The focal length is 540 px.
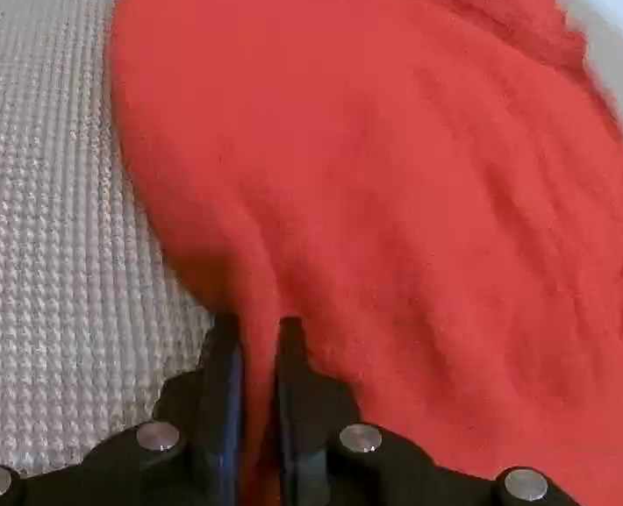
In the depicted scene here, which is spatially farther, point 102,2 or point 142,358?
point 102,2

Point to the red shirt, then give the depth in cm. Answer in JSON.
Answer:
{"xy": [367, 124], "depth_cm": 19.0}

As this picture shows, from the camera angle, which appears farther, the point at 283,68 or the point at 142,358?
the point at 283,68

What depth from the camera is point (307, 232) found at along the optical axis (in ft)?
0.49

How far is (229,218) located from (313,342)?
38mm

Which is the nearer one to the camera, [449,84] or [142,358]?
[142,358]

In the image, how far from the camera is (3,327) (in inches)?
4.18

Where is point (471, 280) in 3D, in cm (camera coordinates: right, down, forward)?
(5.3, 1.0, 17.3)

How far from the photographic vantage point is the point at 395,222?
0.552ft

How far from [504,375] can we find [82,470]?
129mm

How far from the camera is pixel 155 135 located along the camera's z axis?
0.14 meters

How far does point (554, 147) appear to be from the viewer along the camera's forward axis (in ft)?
0.90

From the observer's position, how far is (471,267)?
176 mm

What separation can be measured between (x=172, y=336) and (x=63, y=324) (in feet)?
0.09

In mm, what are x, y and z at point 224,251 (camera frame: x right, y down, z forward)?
(-22, 0, 134)

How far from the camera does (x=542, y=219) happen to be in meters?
0.21

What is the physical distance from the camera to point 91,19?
0.535ft

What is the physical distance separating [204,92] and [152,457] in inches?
4.62
